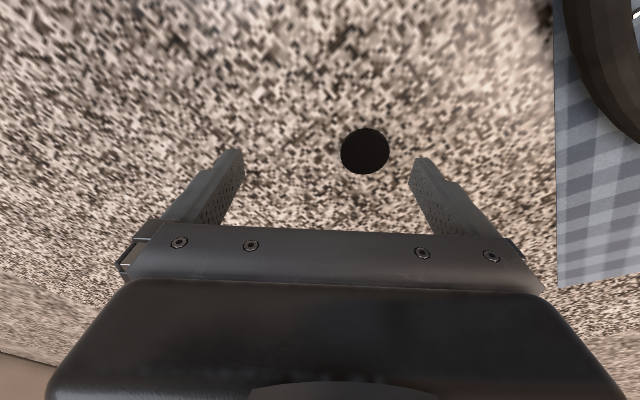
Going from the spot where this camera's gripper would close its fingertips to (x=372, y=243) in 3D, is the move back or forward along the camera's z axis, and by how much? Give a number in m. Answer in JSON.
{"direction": "back", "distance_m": 0.088}

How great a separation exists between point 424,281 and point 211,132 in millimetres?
286

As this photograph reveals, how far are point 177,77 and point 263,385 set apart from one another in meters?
0.291

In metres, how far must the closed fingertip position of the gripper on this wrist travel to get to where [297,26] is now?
0.143

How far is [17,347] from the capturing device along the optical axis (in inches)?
32.60

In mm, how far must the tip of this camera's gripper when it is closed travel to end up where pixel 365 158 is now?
133

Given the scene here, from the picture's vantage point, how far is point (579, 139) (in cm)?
26.1

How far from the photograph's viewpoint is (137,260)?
66mm

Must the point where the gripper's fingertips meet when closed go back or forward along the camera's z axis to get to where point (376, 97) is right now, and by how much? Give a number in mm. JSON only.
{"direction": "forward", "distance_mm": 86}

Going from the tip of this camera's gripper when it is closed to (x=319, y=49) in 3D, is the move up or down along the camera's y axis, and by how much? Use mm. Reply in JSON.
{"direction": "up", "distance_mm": 116}

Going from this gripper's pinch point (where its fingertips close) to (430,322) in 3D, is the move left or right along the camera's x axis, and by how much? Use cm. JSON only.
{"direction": "right", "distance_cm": 1.9}

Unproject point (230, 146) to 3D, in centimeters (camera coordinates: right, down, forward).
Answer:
(-10.7, -6.4, 29.4)

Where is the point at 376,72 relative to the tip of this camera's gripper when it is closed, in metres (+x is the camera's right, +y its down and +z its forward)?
(0.049, -0.100, 0.072)

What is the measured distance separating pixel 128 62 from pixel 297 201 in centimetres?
23.2

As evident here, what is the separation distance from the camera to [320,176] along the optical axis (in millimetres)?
313

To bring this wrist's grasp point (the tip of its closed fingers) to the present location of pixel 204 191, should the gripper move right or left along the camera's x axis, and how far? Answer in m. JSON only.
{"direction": "left", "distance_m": 0.059}

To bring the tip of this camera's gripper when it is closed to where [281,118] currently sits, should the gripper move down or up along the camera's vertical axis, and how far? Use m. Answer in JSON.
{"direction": "up", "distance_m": 0.067}

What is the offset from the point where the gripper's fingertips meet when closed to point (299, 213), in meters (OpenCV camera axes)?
(-0.035, 0.042, 0.194)

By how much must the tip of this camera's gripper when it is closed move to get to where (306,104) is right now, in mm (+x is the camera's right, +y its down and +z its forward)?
(-19, -78, 95)

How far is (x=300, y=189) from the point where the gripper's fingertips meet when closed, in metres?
0.169
